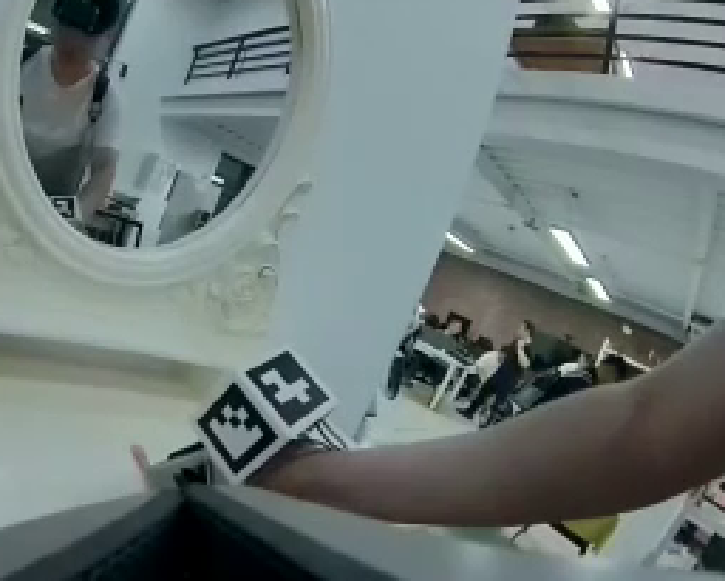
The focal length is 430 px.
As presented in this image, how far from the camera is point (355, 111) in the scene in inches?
33.54

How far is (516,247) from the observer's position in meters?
5.420

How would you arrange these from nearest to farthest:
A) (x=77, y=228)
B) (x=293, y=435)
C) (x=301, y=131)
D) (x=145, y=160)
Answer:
(x=293, y=435), (x=77, y=228), (x=145, y=160), (x=301, y=131)

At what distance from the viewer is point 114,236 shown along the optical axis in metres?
0.564

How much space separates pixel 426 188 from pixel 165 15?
0.767m

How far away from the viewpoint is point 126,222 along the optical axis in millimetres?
572

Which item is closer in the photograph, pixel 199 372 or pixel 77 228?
pixel 77 228

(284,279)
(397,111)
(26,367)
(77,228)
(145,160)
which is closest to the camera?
(26,367)

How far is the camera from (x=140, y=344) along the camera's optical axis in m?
0.525

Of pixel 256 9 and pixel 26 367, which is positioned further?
pixel 256 9

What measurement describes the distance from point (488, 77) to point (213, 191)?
3.113ft

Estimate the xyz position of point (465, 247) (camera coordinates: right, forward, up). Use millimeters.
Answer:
(1257, 5484, 503)

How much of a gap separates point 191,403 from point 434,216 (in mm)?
832

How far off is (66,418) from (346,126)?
72.6 centimetres

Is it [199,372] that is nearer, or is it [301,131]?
[199,372]

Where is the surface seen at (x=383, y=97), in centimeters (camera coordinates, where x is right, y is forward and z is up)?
(6.3, 90.5, 40.6)

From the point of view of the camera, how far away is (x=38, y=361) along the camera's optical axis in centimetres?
47.8

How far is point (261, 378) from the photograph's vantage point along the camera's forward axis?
305 mm

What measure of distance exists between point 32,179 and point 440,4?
99.8 centimetres

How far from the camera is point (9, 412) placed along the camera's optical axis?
0.353 metres

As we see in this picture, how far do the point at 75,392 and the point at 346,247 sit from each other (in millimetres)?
642

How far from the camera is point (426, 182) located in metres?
1.126

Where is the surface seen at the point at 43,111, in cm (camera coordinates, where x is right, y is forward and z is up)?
(-40.0, 42.6, 24.6)
